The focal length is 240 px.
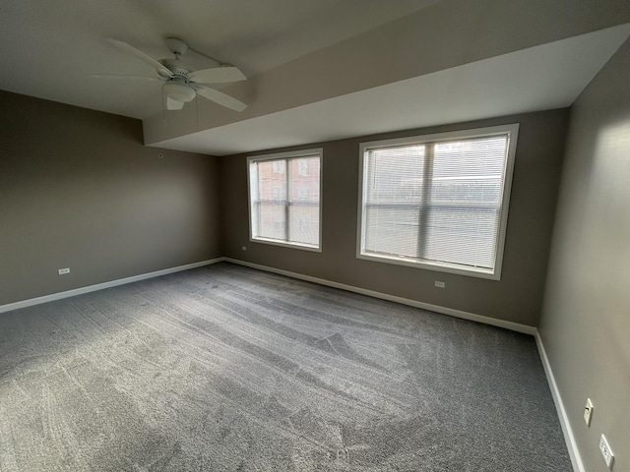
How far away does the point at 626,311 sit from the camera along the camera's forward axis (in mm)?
1107

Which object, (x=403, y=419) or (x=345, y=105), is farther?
(x=345, y=105)

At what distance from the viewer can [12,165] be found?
3.15 metres

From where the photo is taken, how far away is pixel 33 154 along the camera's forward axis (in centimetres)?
328

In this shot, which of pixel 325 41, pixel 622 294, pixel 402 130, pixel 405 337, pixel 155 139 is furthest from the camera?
pixel 155 139

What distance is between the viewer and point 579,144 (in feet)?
6.48

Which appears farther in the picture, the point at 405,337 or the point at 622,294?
the point at 405,337

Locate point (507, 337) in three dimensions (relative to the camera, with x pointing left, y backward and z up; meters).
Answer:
(-2.09, -2.64, -1.11)

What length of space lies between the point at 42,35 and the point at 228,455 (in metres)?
3.47

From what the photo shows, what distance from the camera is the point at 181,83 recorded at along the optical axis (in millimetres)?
2078

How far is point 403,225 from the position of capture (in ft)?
11.2

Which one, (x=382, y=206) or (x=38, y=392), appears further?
(x=382, y=206)

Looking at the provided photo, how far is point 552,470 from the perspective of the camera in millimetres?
1357

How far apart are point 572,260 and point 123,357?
3934mm

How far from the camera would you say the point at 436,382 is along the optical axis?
2.03m

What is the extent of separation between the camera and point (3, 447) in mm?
1456

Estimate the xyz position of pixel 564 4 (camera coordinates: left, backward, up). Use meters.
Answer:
(-1.35, -1.31, 1.25)

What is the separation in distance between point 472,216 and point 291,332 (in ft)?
8.33

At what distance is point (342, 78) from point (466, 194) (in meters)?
2.00

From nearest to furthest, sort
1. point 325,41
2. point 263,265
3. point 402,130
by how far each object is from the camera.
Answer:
1. point 325,41
2. point 402,130
3. point 263,265

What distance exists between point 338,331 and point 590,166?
100.0 inches

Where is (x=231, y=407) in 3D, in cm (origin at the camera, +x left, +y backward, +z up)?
(60, -176, -124)

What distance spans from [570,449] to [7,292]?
5.88 m
